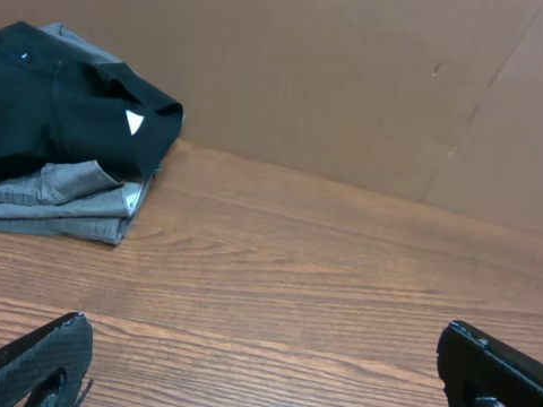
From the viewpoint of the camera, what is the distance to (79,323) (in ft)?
0.295

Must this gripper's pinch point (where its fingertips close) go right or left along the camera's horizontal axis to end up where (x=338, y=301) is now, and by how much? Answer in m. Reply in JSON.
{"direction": "right", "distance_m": 0.071}

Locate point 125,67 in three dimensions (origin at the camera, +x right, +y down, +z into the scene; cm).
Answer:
(-18.5, -17.2, 46.2)

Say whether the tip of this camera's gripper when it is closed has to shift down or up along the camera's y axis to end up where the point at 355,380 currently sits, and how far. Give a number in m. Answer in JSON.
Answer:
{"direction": "down", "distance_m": 0.111}

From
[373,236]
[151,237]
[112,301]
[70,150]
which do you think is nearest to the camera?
[112,301]

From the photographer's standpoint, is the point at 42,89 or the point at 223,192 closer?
the point at 42,89

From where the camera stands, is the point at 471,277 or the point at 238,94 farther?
the point at 238,94

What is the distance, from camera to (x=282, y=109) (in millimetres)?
577

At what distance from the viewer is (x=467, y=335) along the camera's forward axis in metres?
0.084

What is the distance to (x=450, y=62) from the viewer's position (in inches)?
21.62

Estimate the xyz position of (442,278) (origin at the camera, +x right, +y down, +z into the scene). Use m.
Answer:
(0.222, 0.098, 0.476)

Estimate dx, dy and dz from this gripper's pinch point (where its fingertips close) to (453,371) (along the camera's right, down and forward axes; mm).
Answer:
(46, 7, -6)

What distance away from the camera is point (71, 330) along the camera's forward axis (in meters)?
0.086

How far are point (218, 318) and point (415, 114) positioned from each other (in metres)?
0.461

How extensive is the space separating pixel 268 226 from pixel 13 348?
0.390 metres

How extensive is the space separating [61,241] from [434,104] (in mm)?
551

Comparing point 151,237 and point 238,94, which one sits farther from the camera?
point 238,94

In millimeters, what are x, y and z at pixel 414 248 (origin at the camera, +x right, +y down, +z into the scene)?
(203, 64, 522)

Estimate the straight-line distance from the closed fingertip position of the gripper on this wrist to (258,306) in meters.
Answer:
0.249

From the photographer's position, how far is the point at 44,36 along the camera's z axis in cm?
43.4

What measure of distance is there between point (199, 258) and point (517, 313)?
1.305 ft

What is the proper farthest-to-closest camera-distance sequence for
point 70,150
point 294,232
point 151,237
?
point 294,232, point 151,237, point 70,150

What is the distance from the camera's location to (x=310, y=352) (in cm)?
31.1

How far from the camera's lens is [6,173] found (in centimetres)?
31.8

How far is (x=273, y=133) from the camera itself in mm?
599

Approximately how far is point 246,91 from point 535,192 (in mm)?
562

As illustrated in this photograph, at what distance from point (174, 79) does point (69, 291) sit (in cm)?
36.3
